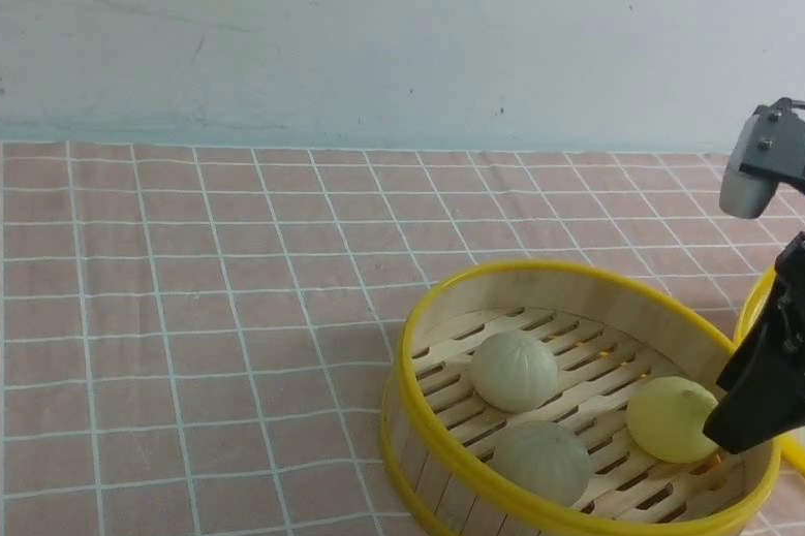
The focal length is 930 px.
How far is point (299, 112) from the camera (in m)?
0.777
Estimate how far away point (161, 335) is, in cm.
59.5
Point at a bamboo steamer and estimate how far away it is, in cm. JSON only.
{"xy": [688, 497], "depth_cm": 54.0}
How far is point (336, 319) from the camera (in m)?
0.637
